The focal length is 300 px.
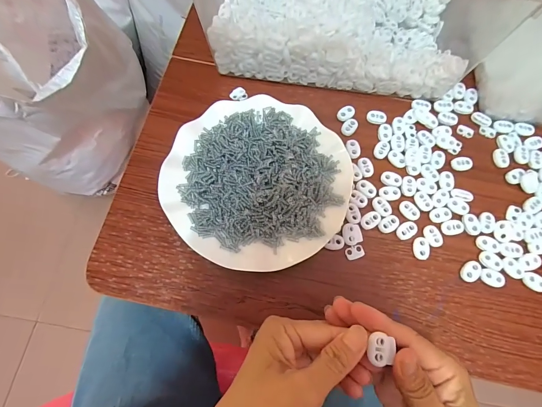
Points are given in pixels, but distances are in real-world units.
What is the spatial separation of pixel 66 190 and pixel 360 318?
72.4 cm

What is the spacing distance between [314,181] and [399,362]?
174mm

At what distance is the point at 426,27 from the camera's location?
394mm

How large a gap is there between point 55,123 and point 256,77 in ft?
1.169

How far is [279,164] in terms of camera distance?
0.315 meters

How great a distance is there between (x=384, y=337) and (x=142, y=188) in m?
0.267

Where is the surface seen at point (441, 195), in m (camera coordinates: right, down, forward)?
(0.183, -0.009, 0.325)

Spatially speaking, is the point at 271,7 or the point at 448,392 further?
the point at 271,7

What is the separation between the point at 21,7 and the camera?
477 mm

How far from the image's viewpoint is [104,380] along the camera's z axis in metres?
0.364

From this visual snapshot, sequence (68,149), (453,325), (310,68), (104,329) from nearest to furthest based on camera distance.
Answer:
(453,325) → (310,68) → (104,329) → (68,149)

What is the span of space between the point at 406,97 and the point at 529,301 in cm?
25.1

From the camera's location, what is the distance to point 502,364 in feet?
0.919

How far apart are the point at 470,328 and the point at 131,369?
38.3 cm

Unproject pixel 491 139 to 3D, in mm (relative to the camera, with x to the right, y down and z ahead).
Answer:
(256, -74, 352)

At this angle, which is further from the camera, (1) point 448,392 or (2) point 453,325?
(2) point 453,325

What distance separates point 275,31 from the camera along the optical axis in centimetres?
31.8

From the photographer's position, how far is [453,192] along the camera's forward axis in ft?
1.064

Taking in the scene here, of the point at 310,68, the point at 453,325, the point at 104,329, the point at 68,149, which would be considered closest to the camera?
the point at 453,325

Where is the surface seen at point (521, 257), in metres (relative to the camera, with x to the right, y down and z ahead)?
(0.251, 0.055, 0.304)

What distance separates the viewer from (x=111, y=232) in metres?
0.308

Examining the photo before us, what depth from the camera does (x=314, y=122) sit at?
33.4 centimetres
